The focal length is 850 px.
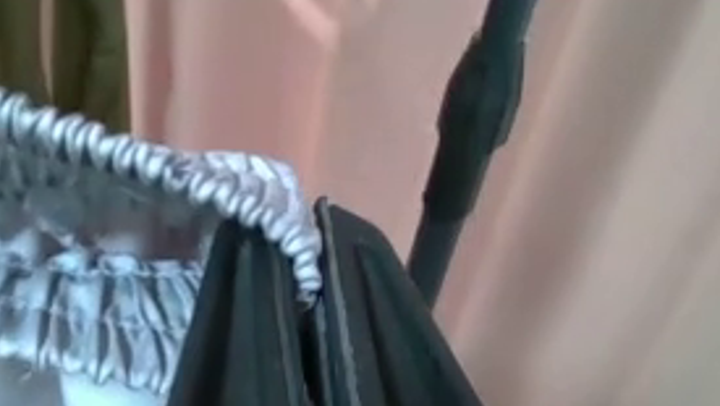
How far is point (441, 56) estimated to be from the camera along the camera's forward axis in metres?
0.704

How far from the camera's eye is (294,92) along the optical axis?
0.736 metres

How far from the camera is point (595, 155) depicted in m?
0.744

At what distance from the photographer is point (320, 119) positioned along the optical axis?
2.454 feet

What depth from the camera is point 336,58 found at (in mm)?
715

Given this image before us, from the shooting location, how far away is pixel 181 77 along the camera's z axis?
29.17 inches

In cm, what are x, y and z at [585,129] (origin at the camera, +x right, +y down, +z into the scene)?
(18.0, -5.8, 73.2)

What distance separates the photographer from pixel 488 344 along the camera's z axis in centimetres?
87.8

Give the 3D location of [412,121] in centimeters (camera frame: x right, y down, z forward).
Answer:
(4.1, -6.7, 73.9)

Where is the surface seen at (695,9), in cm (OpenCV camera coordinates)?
(23.8, -13.8, 66.2)

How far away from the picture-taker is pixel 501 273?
0.834 meters

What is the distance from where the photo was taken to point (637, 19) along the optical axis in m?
0.670
